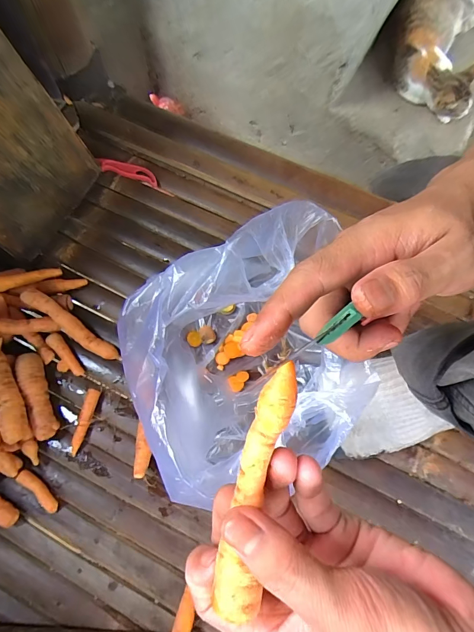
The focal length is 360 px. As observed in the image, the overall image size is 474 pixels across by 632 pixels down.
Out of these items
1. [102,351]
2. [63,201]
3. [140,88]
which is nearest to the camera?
[102,351]

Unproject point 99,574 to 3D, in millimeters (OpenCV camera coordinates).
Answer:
(-127, 238, 333)

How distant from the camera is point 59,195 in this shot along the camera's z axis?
16.84 inches

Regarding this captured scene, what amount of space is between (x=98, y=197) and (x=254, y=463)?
0.423 meters

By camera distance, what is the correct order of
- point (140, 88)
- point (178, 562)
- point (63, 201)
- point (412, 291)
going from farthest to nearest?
point (140, 88)
point (63, 201)
point (178, 562)
point (412, 291)

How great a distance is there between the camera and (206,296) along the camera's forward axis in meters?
0.287

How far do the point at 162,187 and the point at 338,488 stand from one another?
40.8cm

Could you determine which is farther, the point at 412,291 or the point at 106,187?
the point at 106,187

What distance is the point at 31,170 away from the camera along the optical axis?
0.392 meters

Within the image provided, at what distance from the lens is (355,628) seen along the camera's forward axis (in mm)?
128

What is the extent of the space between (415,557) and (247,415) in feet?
0.678

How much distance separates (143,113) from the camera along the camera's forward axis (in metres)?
0.504

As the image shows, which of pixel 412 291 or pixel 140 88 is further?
pixel 140 88

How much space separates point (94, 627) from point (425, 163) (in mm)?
690

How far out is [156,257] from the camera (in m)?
0.441

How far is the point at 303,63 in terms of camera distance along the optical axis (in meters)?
0.799

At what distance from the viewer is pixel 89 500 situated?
0.354 m

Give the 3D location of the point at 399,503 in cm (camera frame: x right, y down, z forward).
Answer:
(16.0, 18.5, 35.7)

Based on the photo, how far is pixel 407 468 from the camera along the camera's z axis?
36.4cm

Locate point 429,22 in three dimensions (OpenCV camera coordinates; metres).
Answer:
(0.459, -0.699, 0.862)

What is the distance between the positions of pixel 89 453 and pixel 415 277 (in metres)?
0.350

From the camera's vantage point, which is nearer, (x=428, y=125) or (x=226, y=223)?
(x=226, y=223)

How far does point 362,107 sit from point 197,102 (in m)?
0.484
